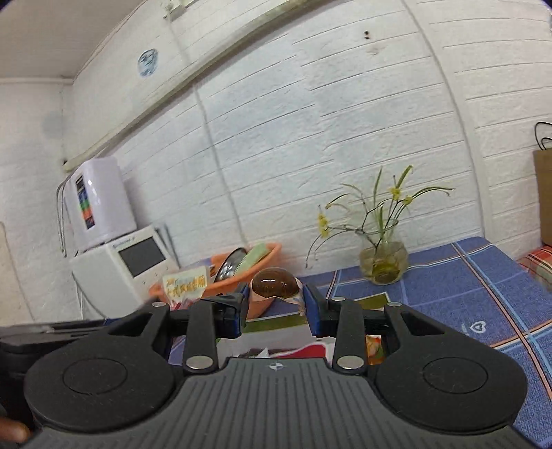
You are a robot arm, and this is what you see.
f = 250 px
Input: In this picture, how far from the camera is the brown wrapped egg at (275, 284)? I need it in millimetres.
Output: 136 mm
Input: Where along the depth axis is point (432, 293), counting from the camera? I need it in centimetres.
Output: 38.9 cm
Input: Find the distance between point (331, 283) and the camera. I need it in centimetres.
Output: 60.6 cm
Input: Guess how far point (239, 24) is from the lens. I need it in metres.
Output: 0.592 m
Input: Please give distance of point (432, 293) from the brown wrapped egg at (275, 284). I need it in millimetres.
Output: 388 mm
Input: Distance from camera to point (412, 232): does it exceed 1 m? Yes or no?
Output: No
